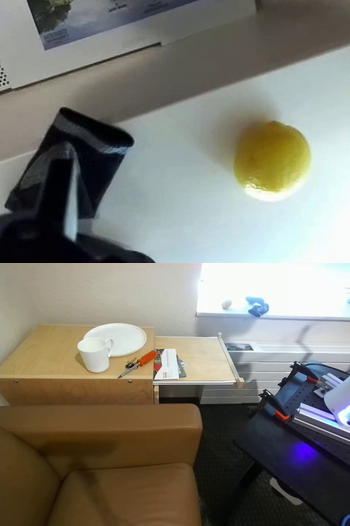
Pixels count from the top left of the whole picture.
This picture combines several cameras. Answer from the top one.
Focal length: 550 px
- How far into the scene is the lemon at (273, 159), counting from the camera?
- 46.9 centimeters
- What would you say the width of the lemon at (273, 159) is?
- 6.7 centimeters
